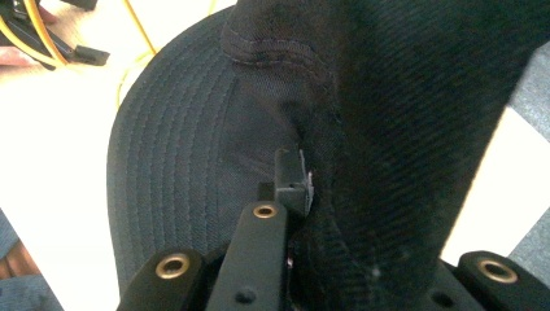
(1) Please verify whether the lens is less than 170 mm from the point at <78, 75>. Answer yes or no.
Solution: No
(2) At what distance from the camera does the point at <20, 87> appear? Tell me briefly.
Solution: 369 mm, roughly.
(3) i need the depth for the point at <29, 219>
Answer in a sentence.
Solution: That's 326 mm.
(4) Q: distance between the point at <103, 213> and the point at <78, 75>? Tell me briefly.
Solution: Just about 192 mm.
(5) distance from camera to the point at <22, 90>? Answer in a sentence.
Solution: I'd say 368 mm.
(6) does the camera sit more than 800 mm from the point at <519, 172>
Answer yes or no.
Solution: No
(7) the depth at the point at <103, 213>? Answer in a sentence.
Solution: I'd estimate 334 mm.
